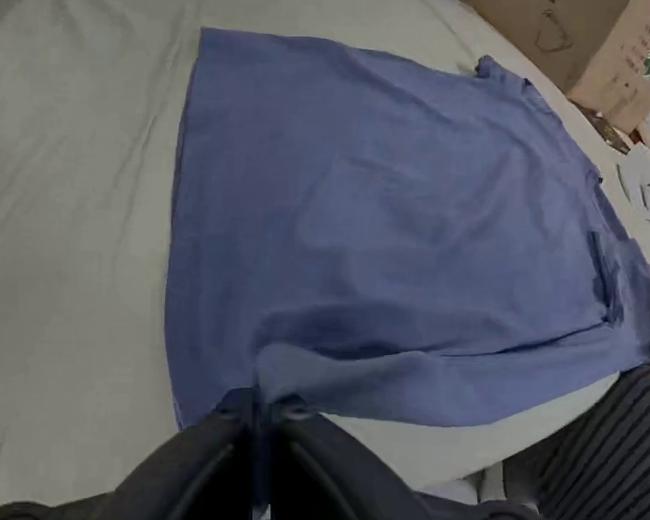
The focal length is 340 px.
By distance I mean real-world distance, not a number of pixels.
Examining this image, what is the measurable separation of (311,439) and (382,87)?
39.1 cm

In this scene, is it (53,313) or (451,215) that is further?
(451,215)

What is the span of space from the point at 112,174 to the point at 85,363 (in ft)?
0.483

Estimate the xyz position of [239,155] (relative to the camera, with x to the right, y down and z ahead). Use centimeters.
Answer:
(-6.8, -8.6, 26.4)

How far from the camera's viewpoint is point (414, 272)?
259 millimetres

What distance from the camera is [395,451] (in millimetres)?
200

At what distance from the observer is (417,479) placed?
19.5cm

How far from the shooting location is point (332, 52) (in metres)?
0.373

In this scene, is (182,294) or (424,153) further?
(424,153)

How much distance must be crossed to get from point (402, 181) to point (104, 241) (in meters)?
0.252

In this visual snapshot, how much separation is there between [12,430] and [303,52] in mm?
455

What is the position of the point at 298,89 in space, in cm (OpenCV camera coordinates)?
(-2.2, -17.7, 32.7)

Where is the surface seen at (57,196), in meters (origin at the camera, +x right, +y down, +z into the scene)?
(-0.202, -0.049, 0.202)

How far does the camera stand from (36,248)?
180mm

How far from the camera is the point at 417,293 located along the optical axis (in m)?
0.249

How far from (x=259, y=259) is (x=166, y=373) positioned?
3.79 inches

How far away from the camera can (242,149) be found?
269 mm

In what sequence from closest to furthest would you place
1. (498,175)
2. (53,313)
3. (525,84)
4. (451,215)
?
(53,313), (451,215), (498,175), (525,84)

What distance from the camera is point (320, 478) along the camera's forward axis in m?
0.067

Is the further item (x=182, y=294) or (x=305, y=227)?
(x=305, y=227)

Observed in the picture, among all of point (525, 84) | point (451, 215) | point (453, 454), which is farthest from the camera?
point (525, 84)

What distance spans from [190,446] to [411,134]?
0.349 m

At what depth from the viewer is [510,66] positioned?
62.8 cm
